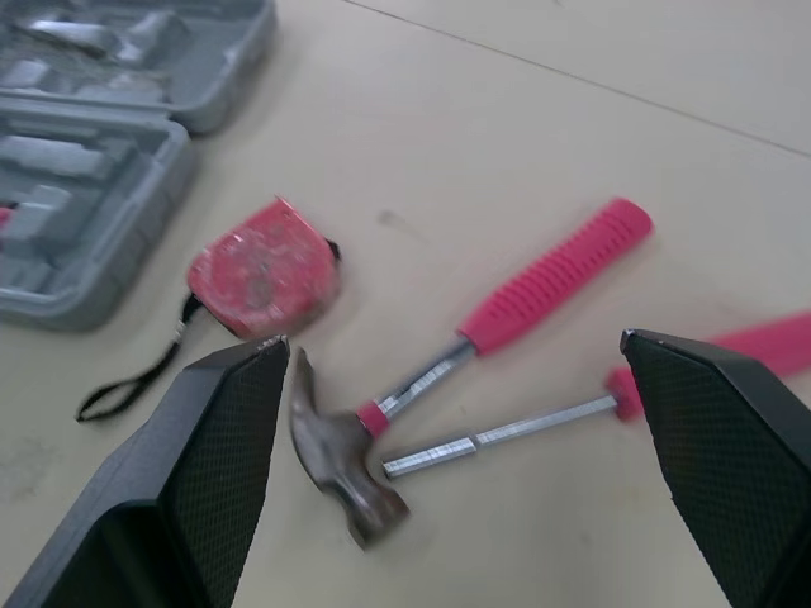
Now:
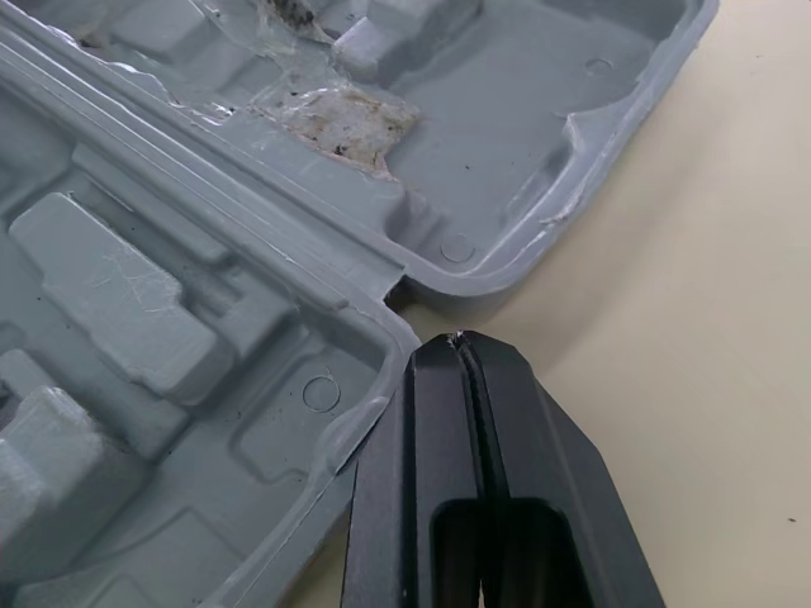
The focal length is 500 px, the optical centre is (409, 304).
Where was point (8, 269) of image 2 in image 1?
[18, 190]
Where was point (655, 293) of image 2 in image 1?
[298, 124]
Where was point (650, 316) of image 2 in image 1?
[296, 131]
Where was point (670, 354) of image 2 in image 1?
[304, 140]
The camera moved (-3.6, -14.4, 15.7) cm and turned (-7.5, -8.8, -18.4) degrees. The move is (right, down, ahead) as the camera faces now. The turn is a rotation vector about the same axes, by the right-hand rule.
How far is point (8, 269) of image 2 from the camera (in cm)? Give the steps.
Same point in image 1: (18, 190)
Lens distortion: small
Corrected for the turn = (18, 190) rotated by (7.5, 8.8, 18.4) degrees = (173, 31)
Disparity in y = 31 - 269 = -238 px
Pixels from centre = 31 - 304 = -273 px
Depth = (focal length * move down - pixels from centre * move ahead) / disparity = (500 * (-14.4) - (-273) * 15.7) / (-238) = (-7200 - (-4286.1)) / (-238) = -2913.9 / (-238) = 12.2 cm
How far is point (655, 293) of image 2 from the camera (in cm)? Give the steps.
Same point in image 1: (298, 124)
Lens distortion: small
Corrected for the turn = (298, 124) rotated by (7.5, 8.8, 18.4) degrees = (447, 35)
Disparity in y = 35 - 293 = -258 px
Pixels from centre = 35 - 304 = -269 px
Depth = (focal length * move down - pixels from centre * move ahead) / disparity = (500 * (-14.4) - (-269) * 15.7) / (-258) = (-7200 - (-4223.3)) / (-258) = -2976.7 / (-258) = 11.5 cm
